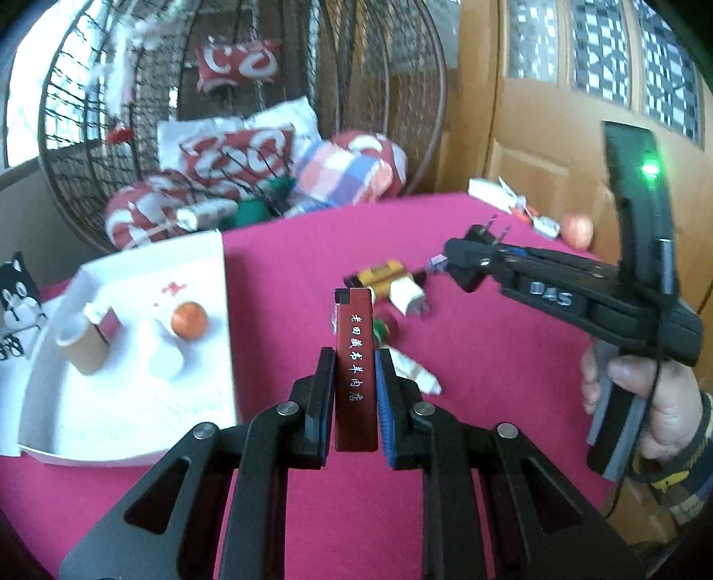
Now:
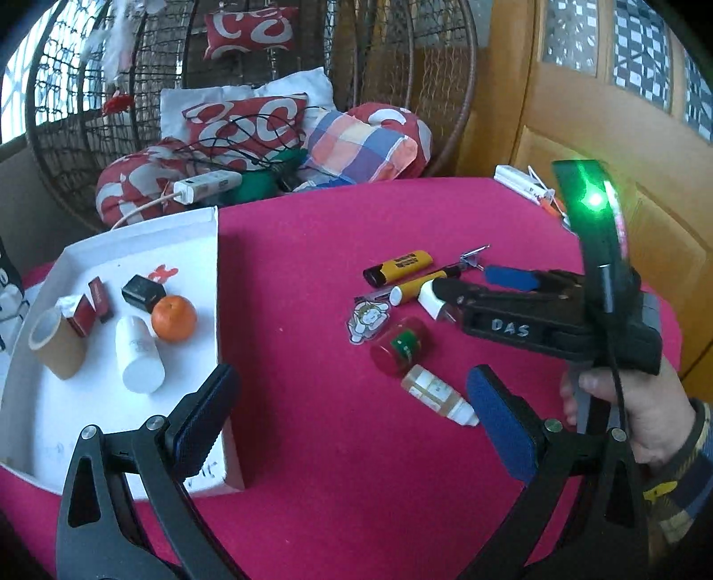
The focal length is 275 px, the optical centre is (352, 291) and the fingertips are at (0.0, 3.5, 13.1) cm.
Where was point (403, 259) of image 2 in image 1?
[377, 268]
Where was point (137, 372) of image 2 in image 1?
[161, 360]
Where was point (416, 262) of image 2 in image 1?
[388, 269]
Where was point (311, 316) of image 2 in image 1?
[303, 316]
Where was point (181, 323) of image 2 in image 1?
[196, 324]
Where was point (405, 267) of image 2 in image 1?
[378, 273]
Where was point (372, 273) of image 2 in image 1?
[351, 280]
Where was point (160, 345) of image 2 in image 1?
[178, 342]
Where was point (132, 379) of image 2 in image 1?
[156, 366]
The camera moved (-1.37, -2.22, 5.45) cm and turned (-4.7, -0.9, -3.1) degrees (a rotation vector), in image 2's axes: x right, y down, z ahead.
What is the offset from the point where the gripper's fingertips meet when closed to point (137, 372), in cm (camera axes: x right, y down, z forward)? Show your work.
Same point in image 1: (161, 360)
Lens distortion: too large to triangulate
Estimated depth ≈ 14.2 cm
Right of the camera ≈ -15.0 cm
Down from the camera ≈ 5.6 cm
From the fingertips = (right, down, depth) − fingertips = (-15.0, 5.6, 14.2) − (0.0, 3.5, 13.1) = (-15.0, 2.1, 1.1) cm
Would the fingertips close on that exact spot? no
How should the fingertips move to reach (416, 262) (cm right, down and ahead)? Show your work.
Same point in image 1: (388, 269)
Lens distortion: too large to triangulate
Estimated depth ≈ 28.5 cm
Right of the camera = (x − centre x) × depth ÷ focal length = (416 − 352) × 28.5 ÷ 275 = 6.6 cm
Down from the camera = (y − centre y) × depth ÷ focal length = (262 − 291) × 28.5 ÷ 275 = -3.0 cm
From the fingertips = (right, down, depth) − fingertips = (6.6, -3.0, 28.5) − (0.0, 3.5, 13.1) = (6.6, -6.5, 15.4) cm
Would the fingertips close on that exact spot? no
